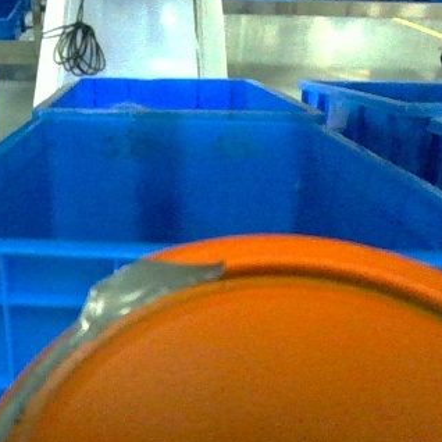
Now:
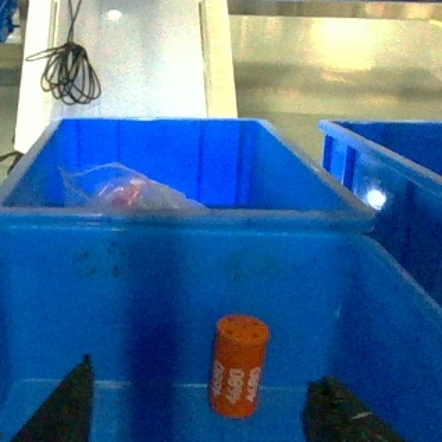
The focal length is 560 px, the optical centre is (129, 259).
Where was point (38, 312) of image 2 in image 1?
[73, 185]
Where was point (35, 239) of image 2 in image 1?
[73, 127]
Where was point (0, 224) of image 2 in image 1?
[46, 116]
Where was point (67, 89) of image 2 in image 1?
[76, 63]
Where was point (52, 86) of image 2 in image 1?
[63, 60]
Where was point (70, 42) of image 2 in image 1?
[79, 21]
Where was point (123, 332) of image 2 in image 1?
[136, 202]
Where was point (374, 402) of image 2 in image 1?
[320, 231]
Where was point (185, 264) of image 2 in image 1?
[183, 146]
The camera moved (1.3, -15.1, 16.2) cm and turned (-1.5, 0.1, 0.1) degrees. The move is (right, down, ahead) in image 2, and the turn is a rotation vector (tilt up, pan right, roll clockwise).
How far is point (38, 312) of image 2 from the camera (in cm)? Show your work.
Match in image 1: (73, 185)
Lens distortion: small
Without the rotation = (73, 185) rotated by (1.5, -0.1, -0.1) degrees = (72, 170)
Disparity in y = 170 - 312 = -142 px
Pixels from centre = 170 - 259 = -89 px
Depth = (focal length · move down - pixels from centre · move ahead) / disparity = (560 · (-15.1) - (-89) · 16.2) / (-142) = (-8456 - (-1441.8)) / (-142) = -7014.2 / (-142) = 49.4 cm
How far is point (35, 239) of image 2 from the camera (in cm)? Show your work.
Match in image 1: (73, 127)
Lens distortion: small
Without the rotation = (73, 127) rotated by (1.5, -0.1, -0.1) degrees = (71, 111)
Disparity in y = 111 - 239 = -128 px
Pixels from centre = 111 - 259 = -148 px
Depth = (focal length · move down - pixels from centre · move ahead) / disparity = (560 · (-15.1) - (-148) · 16.2) / (-128) = (-8456 - (-2397.6)) / (-128) = -6058.4 / (-128) = 47.3 cm
